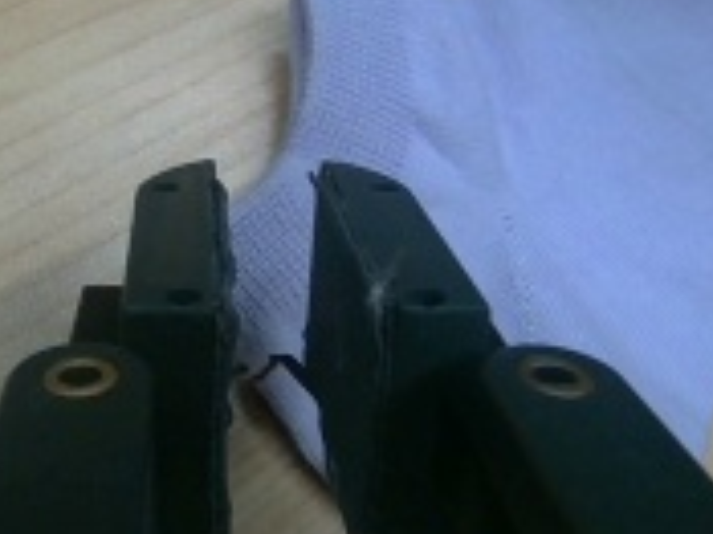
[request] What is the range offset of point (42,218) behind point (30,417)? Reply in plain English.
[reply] The gap is 0.063m.
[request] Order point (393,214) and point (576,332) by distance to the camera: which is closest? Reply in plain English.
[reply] Point (393,214) is nearer the lens.
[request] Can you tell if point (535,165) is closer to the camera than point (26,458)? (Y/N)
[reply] N
